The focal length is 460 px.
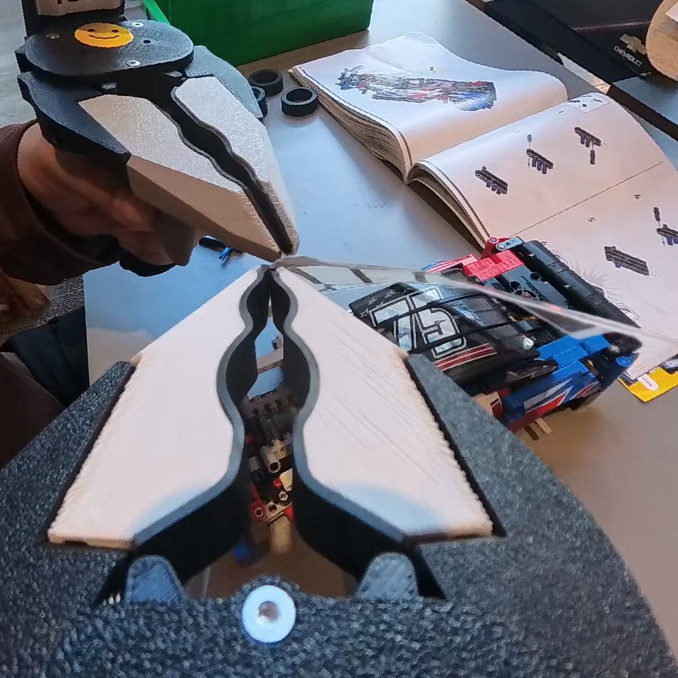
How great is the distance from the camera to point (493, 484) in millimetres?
76

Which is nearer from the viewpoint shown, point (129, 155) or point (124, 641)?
point (124, 641)

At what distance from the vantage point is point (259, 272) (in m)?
0.128

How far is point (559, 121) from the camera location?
0.443m

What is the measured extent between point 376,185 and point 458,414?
15.77 inches

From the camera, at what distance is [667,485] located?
30.4 centimetres

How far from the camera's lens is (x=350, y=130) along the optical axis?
1.646ft

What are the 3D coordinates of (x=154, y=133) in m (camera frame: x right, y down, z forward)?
(-0.070, -0.078, 0.161)

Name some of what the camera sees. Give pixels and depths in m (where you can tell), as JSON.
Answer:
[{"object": "open instruction booklet", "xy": [526, 156], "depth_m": 0.424}, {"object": "sheet", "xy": [466, 290]}]

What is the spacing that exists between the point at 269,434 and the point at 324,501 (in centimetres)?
20.9

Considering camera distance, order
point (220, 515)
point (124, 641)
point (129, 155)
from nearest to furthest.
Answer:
point (124, 641) < point (220, 515) < point (129, 155)

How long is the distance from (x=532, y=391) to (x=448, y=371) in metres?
0.054

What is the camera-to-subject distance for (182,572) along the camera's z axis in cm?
7.1

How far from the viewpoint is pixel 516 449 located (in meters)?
0.083

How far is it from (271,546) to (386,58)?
57.4 centimetres

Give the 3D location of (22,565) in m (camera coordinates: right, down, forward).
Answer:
(-0.041, 0.029, 0.056)

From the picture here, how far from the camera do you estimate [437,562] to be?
6.5 cm
